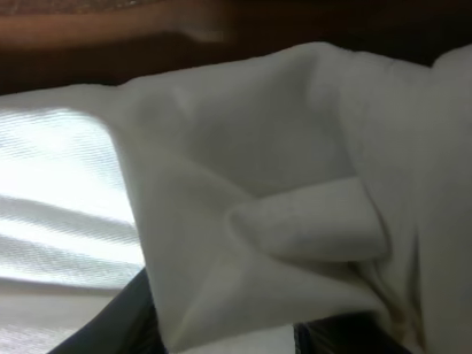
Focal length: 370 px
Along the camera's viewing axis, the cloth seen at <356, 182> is 8.4 centimeters out.
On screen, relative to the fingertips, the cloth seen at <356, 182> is higher.
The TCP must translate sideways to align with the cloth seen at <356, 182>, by 2.8 centimeters to the right.
